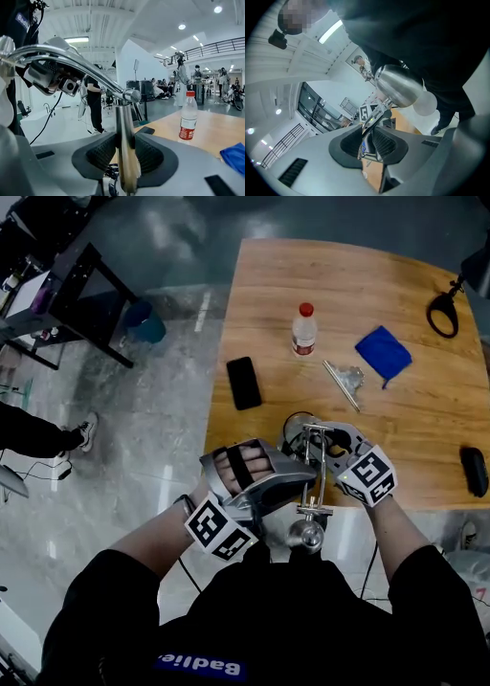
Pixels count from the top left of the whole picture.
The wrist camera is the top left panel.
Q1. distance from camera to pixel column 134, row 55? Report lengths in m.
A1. 3.054m or so.

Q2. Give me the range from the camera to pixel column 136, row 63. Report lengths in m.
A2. It's about 2.636m away.

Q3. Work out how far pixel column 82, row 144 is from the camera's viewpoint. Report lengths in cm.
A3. The camera is 6.1cm from pixel column 82, row 144.

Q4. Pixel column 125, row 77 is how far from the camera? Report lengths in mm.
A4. 3042mm or so.

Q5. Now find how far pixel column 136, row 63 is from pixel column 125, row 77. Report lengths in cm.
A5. Looks like 73.9cm.

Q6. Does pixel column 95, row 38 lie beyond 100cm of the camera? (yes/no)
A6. yes

